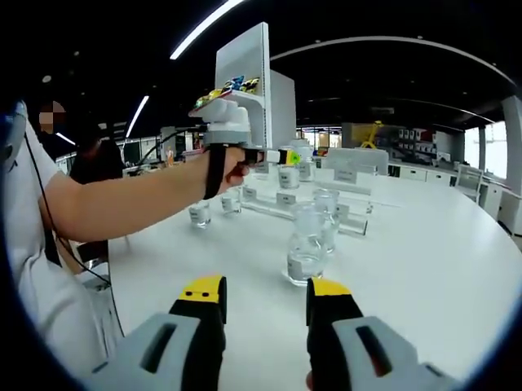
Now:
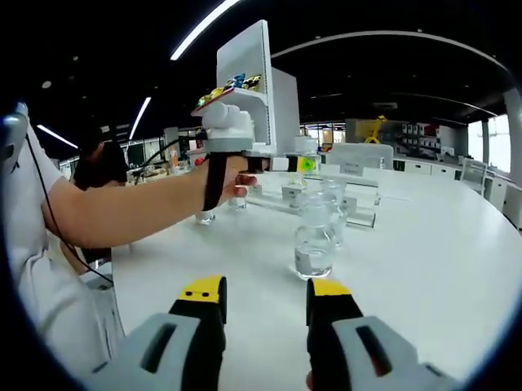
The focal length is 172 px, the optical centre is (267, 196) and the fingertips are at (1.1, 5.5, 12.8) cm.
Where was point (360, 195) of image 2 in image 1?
[352, 202]
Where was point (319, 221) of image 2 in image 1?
[310, 230]
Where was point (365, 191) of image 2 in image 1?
[358, 197]
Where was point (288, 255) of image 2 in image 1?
[281, 260]
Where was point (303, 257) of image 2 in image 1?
[295, 264]
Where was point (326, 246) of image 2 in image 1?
[318, 253]
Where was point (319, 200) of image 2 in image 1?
[311, 211]
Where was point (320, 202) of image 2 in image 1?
[313, 213]
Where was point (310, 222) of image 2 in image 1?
[302, 231]
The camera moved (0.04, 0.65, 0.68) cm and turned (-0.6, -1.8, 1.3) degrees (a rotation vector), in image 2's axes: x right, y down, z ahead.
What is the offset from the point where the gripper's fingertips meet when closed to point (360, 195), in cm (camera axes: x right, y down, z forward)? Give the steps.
Match in image 1: (352, 202)
Lens distortion: small
Without the rotation = (352, 202) rotated by (0.6, 1.8, -1.3) degrees = (359, 198)
Shift in y = 198 - 195 = 3 px, too small to triangulate
Depth ~ 27.9 cm
Right of the camera ~ 16.6 cm
Down from the camera ~ 0.0 cm
From the fingertips = (right, down, depth) - fingertips = (16.6, 0.0, 27.9) - (1.1, 5.5, 12.8) = (15.5, -5.5, 15.1) cm
Would the fingertips close on that exact spot? no
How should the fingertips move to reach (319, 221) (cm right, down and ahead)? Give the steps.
Match in image 1: (310, 230)
Lens distortion: small
Without the rotation = (310, 230) rotated by (0.6, 1.8, -1.3) degrees = (316, 227)
Shift in y = 227 - 221 = 6 px, too small to triangulate
Depth ~ 15.2 cm
Right of the camera ~ 4.7 cm
Down from the camera ~ 2.4 cm
From the fingertips = (right, down, depth) - fingertips = (4.7, 2.4, 15.2) - (1.1, 5.5, 12.8) = (3.6, -3.1, 2.4) cm
Would the fingertips close on that exact spot? no
